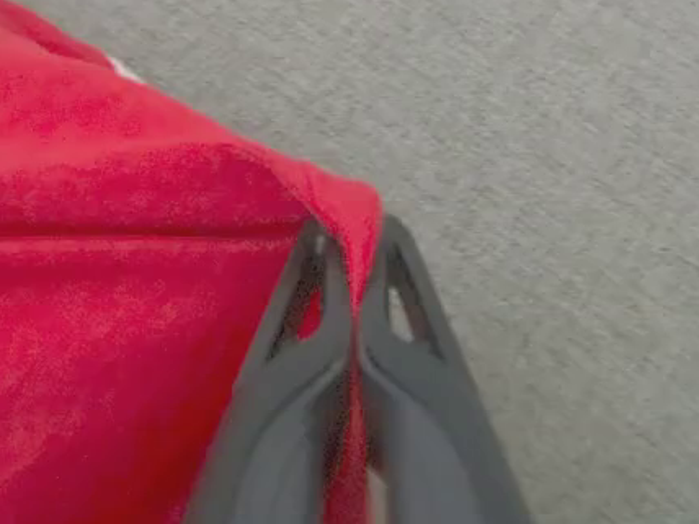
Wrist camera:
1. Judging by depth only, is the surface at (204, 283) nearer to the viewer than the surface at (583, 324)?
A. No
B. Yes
B
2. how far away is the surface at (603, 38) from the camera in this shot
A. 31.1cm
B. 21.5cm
B
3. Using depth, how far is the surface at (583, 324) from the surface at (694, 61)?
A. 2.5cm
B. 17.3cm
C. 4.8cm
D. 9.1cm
D
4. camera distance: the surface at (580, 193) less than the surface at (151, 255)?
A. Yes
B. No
B
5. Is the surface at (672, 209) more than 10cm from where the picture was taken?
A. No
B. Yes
B
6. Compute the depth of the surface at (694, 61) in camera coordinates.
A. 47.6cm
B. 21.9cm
B
